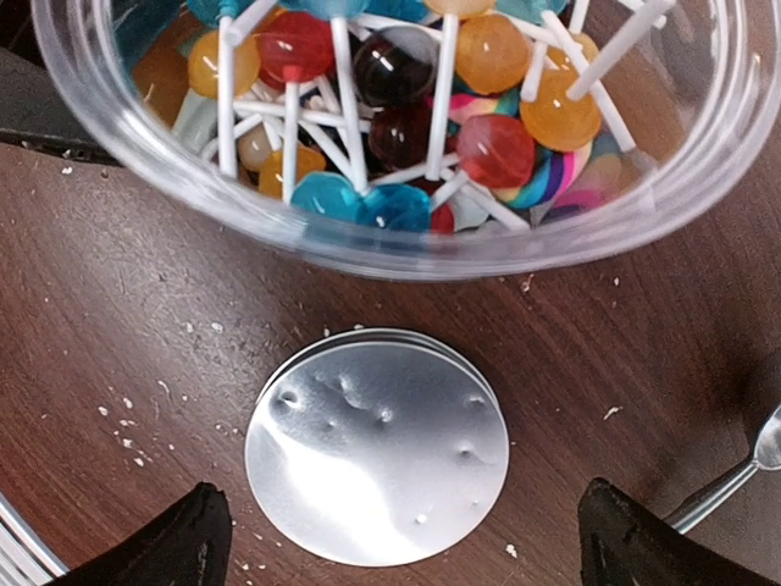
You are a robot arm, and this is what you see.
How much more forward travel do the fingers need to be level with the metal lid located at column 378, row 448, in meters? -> about 0.027 meters
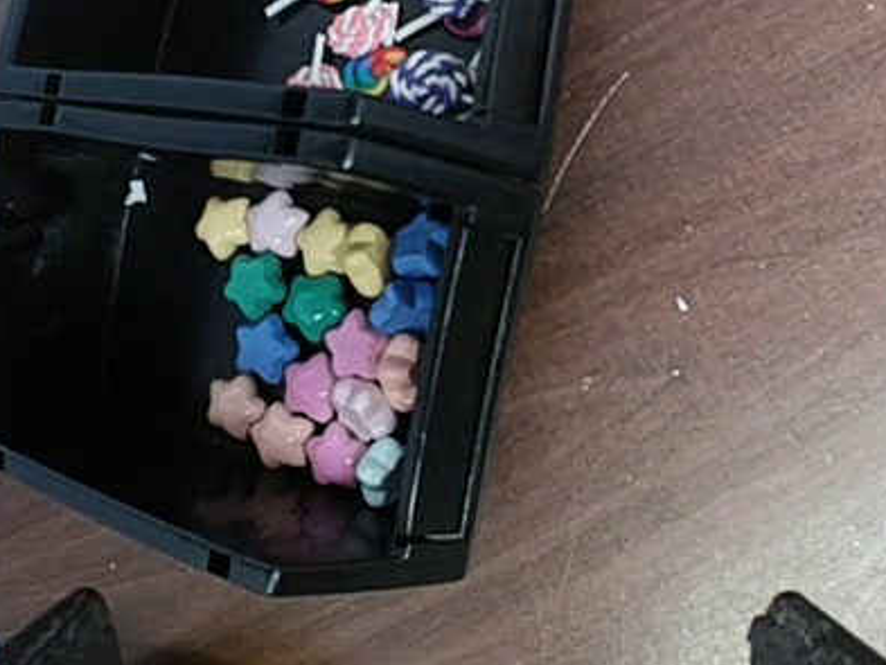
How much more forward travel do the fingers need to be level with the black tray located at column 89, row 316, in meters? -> about 0.181 meters
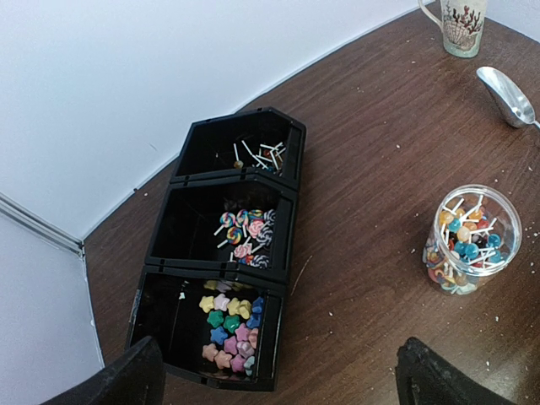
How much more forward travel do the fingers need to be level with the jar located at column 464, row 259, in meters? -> about 0.126 meters
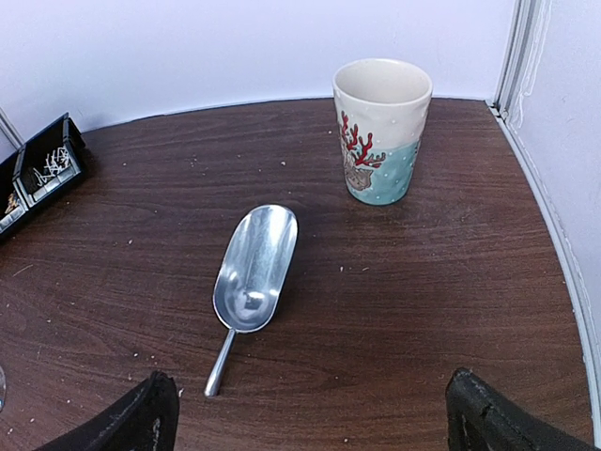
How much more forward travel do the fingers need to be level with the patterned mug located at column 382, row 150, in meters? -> about 0.220 meters
